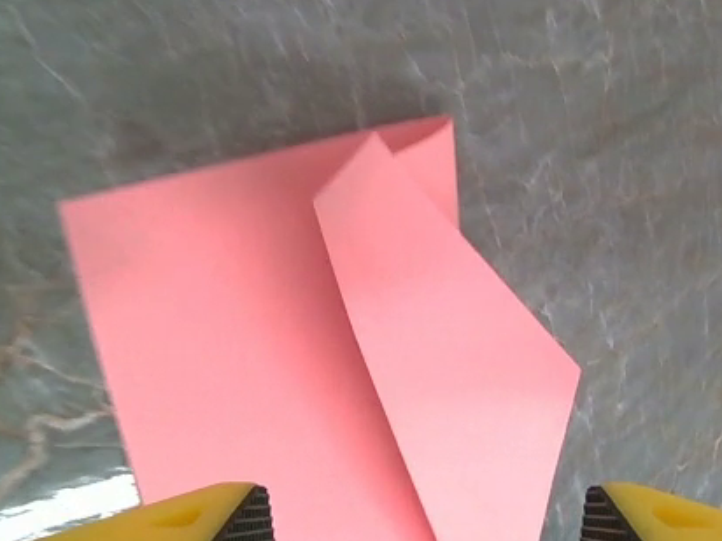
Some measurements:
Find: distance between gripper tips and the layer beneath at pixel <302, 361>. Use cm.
7.1 centimeters
